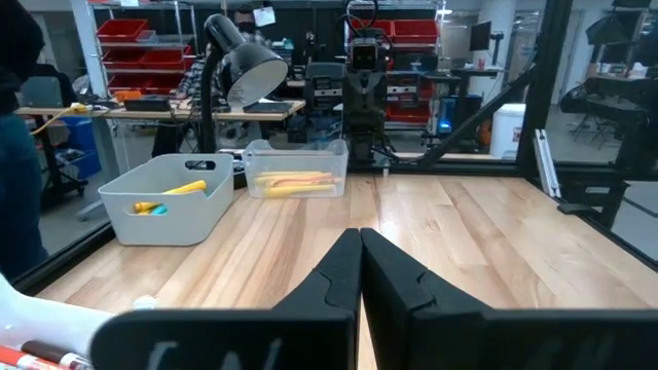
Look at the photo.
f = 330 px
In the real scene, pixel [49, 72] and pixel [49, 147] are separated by 0.71 m, point to point.
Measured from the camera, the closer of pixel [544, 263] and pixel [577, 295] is pixel [577, 295].
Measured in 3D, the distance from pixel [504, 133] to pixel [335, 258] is 3.85 m.
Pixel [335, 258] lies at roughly 0.08 m from the camera.
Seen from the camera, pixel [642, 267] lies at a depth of 0.42 m.
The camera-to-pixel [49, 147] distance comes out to 2.51 m.
